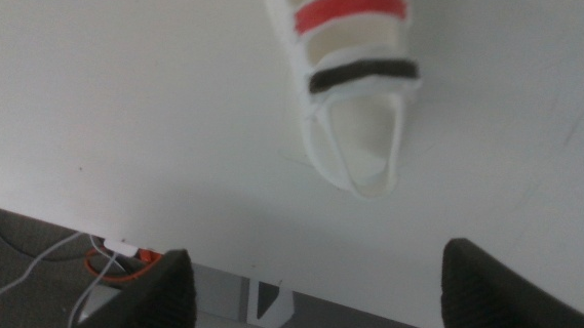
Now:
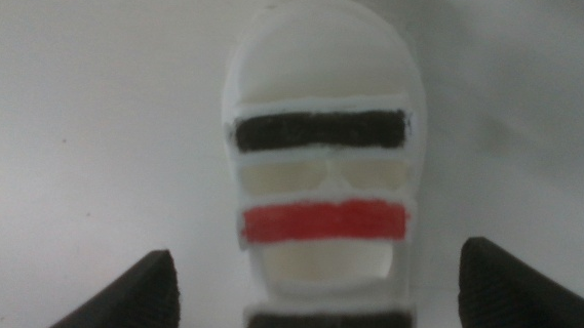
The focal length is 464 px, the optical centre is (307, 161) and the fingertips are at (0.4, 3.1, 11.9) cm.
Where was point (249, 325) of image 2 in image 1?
[310, 83]
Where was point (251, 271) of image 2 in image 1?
[305, 56]
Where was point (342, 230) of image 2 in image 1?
[367, 7]
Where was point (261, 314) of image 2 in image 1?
[318, 72]
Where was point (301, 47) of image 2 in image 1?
out of view
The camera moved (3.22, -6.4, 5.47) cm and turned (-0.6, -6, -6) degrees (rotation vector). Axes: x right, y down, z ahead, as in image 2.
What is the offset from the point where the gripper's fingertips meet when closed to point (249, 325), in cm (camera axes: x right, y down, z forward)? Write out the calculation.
Match in image 1: (310, 83)
Lens distortion: small
Without the rotation = (310, 83) rotated by (0.6, 6, 6) degrees = (367, 81)
Disparity in y = 81 - 325 = -244 px
Pixels from centre = 81 - 161 = -80 px
Depth = (focal length × move down - pixels from centre × move ahead) / disparity = (464 × (-6.4) - (-80) × 5.47) / (-244) = (-2969.6 - (-437.6)) / (-244) = -2532 / (-244) = 10.4 cm
Right of the camera = (x - centre x) × depth / focal length = (249 - 307) × 10.4 / 464 = -1.3 cm
Down from the camera = (y - centre y) × depth / focal length = (325 - 161) × 10.4 / 464 = 3.7 cm
From the fingertips = (right, down, depth) - fingertips = (-1.3, 3.7, 10.4) - (0.4, 3.1, 11.9) = (-1.7, 0.6, -1.5) cm
Between the fingers? yes
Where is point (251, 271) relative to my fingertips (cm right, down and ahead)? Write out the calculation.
Match in image 1: (305, 56)
Lens distortion: small
Without the rotation = (305, 56) rotated by (0.6, 6, 6) degrees = (365, 53)
Disparity in y = 53 - 271 = -218 px
Pixels from centre = 53 - 161 = -108 px
Depth = (focal length × move down - pixels from centre × move ahead) / disparity = (464 × (-6.4) - (-108) × 5.47) / (-218) = (-2969.6 - (-590.76)) / (-218) = -2378.84 / (-218) = 10.9 cm
Right of the camera = (x - centre x) × depth / focal length = (251 - 307) × 10.9 / 464 = -1.3 cm
Down from the camera = (y - centre y) × depth / focal length = (271 - 161) × 10.9 / 464 = 2.6 cm
From the fingertips = (right, down, depth) - fingertips = (-1.3, 2.6, 10.9) - (0.4, 3.1, 11.9) = (-1.7, -0.5, -1.0) cm
Between the fingers? yes
